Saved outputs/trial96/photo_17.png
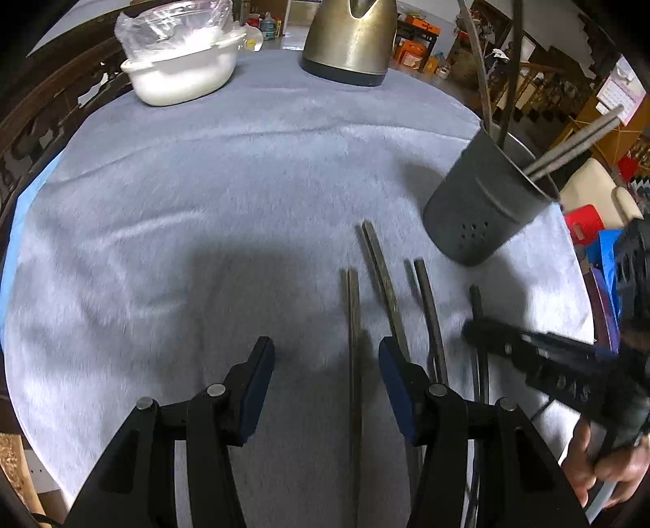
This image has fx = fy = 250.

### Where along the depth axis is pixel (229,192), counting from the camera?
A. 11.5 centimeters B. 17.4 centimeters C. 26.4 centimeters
B. 17.4 centimeters

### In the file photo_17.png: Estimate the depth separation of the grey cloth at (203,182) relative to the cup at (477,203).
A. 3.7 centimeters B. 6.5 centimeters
A. 3.7 centimeters

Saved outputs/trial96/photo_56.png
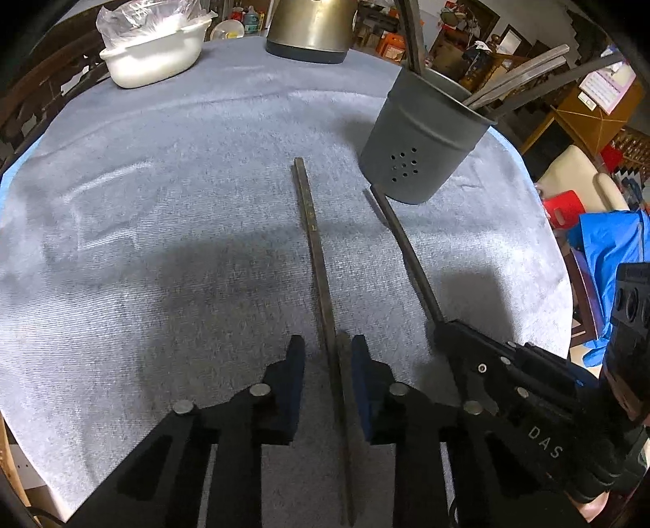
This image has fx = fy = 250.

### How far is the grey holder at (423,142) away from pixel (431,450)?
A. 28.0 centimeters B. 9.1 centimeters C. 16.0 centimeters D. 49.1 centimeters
C. 16.0 centimeters

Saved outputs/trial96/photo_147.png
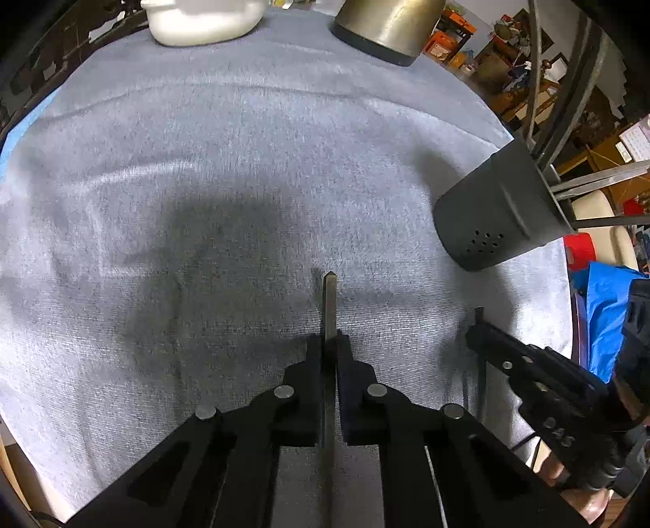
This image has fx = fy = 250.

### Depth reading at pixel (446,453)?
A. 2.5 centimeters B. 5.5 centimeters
B. 5.5 centimeters

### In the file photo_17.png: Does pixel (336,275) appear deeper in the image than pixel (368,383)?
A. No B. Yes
B. Yes

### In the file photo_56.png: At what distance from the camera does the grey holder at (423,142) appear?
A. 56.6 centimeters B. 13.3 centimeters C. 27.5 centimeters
B. 13.3 centimeters

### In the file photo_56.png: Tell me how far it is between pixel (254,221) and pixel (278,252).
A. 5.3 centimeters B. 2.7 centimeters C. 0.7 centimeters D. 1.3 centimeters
B. 2.7 centimeters

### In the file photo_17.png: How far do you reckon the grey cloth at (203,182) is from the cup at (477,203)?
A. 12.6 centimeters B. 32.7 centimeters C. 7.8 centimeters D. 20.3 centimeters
D. 20.3 centimeters

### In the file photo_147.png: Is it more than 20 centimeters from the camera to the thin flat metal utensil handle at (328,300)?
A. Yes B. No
B. No

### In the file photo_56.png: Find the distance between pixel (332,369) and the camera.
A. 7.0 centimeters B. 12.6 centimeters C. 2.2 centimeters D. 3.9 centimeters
B. 12.6 centimeters

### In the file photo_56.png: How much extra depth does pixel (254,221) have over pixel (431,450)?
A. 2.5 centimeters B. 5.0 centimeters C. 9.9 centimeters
C. 9.9 centimeters

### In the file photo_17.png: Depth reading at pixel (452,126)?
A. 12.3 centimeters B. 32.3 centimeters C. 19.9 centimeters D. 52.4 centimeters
B. 32.3 centimeters

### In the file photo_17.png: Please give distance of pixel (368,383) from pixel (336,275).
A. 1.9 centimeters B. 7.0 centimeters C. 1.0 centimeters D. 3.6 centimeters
B. 7.0 centimeters

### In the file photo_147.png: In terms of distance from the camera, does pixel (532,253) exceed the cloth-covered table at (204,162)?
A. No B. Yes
B. Yes

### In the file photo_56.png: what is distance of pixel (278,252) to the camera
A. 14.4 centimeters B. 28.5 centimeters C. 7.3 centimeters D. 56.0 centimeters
A. 14.4 centimeters

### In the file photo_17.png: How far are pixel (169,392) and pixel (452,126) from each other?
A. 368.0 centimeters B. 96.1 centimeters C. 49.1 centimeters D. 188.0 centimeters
C. 49.1 centimeters

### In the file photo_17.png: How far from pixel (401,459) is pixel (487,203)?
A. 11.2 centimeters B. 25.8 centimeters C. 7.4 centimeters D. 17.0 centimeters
D. 17.0 centimeters

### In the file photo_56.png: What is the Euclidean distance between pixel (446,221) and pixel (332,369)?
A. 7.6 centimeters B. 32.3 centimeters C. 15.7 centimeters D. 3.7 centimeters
C. 15.7 centimeters

